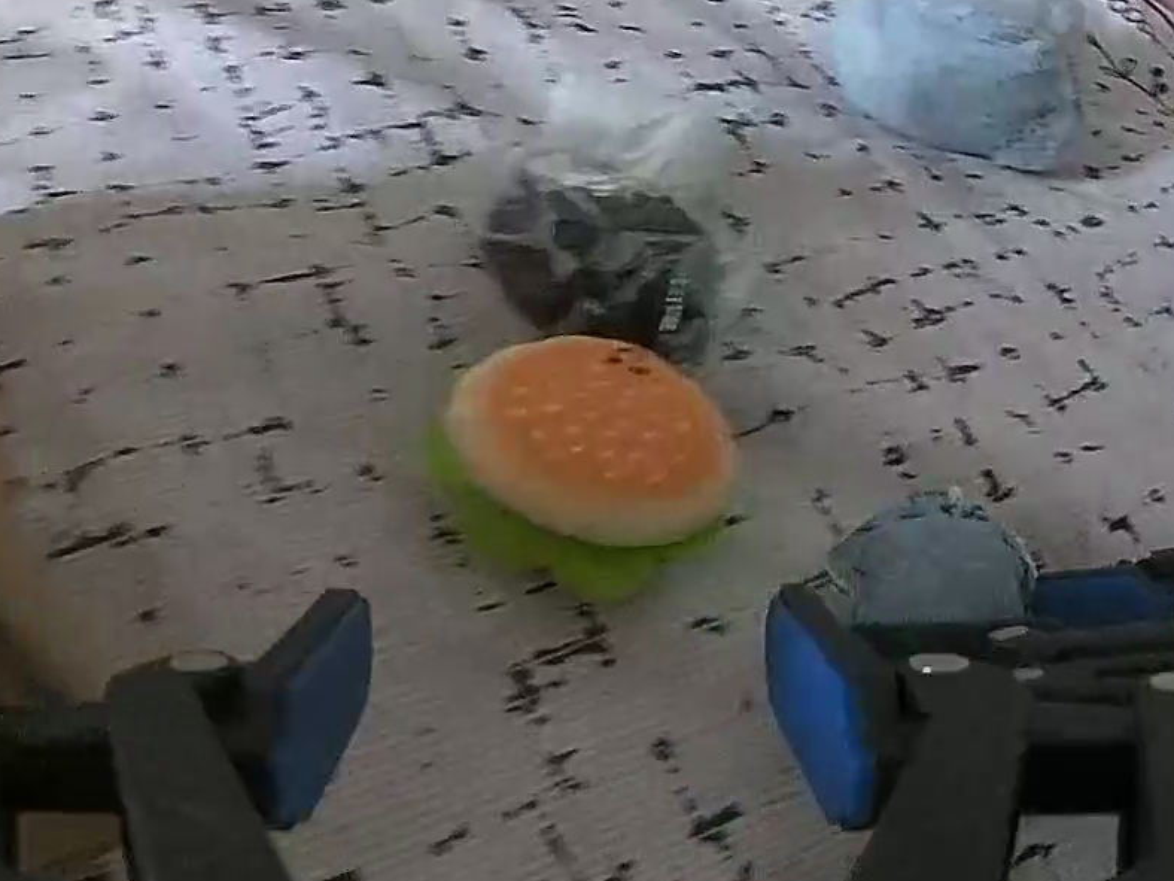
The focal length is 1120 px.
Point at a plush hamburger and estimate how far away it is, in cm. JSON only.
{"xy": [583, 459], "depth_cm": 21.8}
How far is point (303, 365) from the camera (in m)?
0.259
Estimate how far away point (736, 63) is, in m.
0.397
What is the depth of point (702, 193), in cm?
34.4
